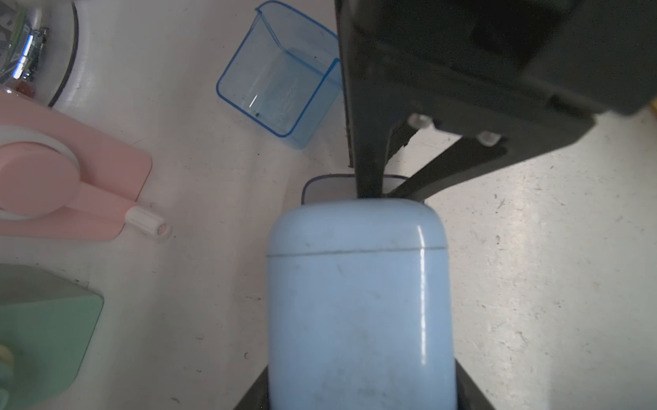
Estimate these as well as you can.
pixel (225, 401) camera distance ... 15.1 cm
pixel (265, 371) vs pixel (169, 280) farther ... pixel (169, 280)
pixel (82, 365) z distance from camera ... 16.5 cm
lens-to-pixel (220, 151) distance ... 17.2 cm
distance from camera to pixel (533, 340) ... 13.0 cm
pixel (66, 68) depth from viewpoint ... 19.6 cm
